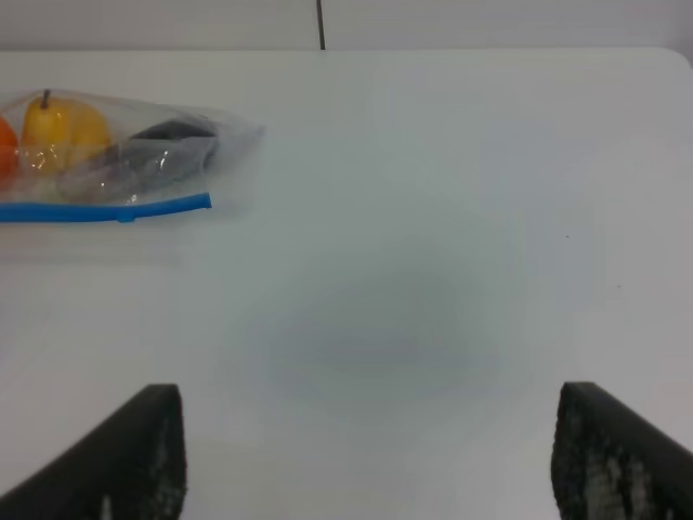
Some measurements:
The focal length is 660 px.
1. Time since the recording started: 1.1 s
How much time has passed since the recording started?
1.1 s
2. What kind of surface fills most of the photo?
It is a plain, smooth white surface, like a tabletop.
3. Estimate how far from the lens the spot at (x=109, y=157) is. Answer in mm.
521
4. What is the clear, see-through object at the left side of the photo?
It is a clear plastic bag with some items inside.
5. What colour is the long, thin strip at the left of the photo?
Blue
